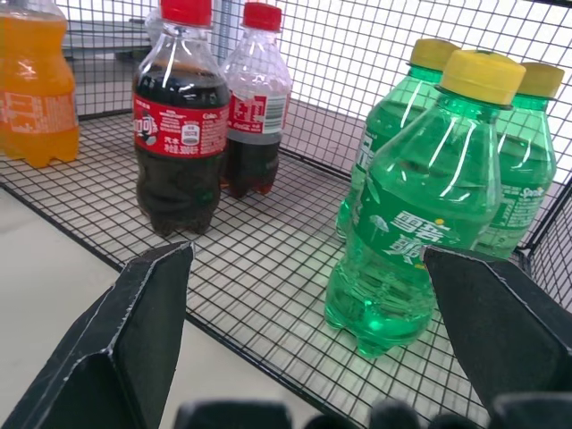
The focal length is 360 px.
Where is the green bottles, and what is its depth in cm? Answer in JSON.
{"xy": [420, 214], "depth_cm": 15.0}
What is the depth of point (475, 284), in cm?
7.9
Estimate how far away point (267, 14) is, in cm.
26.8
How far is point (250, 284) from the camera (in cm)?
24.9
